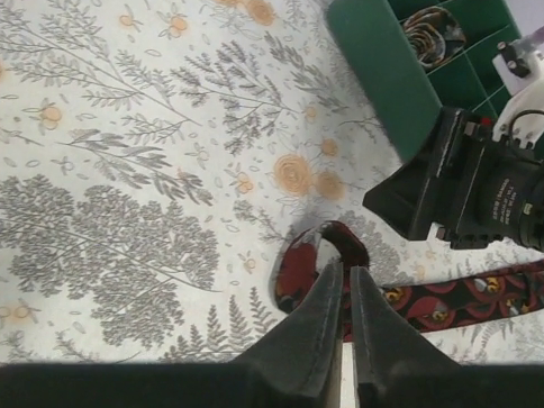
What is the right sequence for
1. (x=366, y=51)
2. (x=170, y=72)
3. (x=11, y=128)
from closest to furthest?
(x=11, y=128), (x=170, y=72), (x=366, y=51)

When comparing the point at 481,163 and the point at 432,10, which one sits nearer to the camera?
the point at 481,163

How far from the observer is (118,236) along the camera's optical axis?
0.35m

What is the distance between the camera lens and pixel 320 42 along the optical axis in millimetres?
498

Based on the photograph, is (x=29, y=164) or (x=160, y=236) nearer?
(x=29, y=164)

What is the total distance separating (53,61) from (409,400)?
37.8 centimetres

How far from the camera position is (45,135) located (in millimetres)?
346

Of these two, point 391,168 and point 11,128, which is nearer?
point 11,128

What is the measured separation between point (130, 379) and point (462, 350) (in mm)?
540

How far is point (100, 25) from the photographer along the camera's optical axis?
0.38m

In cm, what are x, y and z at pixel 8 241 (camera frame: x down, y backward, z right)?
(2.3, -32.1, -15.6)

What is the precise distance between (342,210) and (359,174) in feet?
0.16

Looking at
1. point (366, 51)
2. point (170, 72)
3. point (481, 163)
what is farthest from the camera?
point (366, 51)

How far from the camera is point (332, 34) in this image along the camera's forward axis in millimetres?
509

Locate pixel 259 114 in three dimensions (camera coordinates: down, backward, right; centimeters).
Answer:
(-7.9, -43.7, -0.9)

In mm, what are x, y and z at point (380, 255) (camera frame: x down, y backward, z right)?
(52, -473, 109)

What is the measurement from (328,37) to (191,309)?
12.25 inches

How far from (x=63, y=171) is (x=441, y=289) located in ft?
1.21

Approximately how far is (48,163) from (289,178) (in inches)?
7.32

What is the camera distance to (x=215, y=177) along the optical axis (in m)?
0.40

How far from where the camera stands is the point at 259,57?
0.45 meters

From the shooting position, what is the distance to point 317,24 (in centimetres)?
50.2

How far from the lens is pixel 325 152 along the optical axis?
0.47 metres
